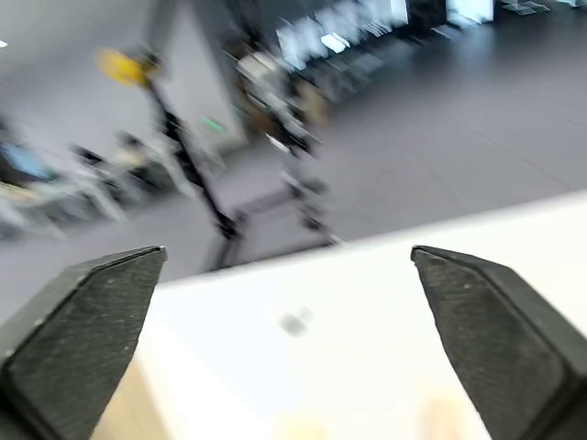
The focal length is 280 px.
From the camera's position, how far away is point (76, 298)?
60mm

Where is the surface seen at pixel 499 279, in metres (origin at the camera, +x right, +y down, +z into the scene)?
(0.048, 0.009, 0.064)

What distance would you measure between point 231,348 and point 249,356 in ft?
0.117

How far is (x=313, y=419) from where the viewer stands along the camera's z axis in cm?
28.6

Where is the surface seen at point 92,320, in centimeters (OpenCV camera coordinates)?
(-4.5, 1.9, 6.4)

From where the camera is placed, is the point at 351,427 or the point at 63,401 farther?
the point at 351,427

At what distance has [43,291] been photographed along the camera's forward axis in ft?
0.201

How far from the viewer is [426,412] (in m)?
0.256

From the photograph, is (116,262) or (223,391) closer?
(116,262)

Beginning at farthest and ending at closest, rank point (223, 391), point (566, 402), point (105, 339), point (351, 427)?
point (223, 391), point (351, 427), point (105, 339), point (566, 402)

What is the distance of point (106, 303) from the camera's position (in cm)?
7.0

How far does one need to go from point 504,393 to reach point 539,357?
1.4 cm

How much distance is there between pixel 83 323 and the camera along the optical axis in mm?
62

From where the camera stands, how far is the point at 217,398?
0.341m

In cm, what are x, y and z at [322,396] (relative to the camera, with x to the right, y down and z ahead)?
(3.5, 17.1, 30.2)

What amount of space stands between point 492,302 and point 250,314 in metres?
0.412

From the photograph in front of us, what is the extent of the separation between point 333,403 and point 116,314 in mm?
282

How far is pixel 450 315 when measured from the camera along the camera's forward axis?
7.7 centimetres

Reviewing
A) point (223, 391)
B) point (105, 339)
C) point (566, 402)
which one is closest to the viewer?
point (566, 402)

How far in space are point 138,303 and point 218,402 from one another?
1.025 ft

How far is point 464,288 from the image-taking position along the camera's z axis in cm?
7.1

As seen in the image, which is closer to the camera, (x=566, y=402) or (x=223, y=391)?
(x=566, y=402)

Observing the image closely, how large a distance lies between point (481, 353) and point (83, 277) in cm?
9.4
